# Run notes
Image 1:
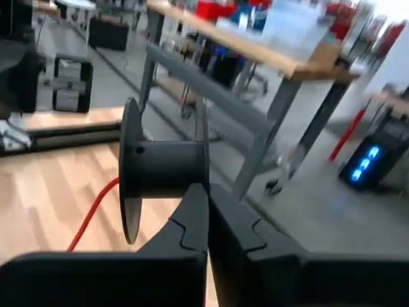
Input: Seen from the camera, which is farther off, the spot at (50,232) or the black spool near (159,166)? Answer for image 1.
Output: The spot at (50,232)
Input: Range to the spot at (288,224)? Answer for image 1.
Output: 1.92 m
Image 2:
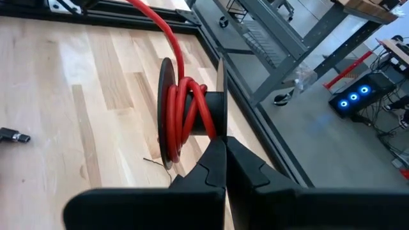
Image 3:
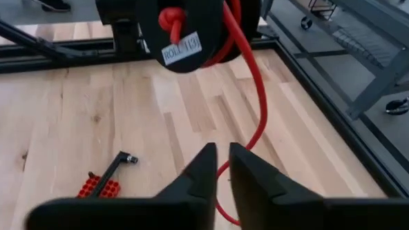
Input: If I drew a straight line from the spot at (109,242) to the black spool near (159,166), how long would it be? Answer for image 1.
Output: 0.41 m
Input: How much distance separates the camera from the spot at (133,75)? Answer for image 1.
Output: 3.36 m
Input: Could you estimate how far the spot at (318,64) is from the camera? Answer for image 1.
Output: 1.36 m
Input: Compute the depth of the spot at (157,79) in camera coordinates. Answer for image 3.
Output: 0.48 m
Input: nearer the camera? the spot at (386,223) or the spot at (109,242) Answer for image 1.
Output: The spot at (109,242)
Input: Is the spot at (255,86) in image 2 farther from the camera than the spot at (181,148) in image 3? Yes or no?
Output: Yes
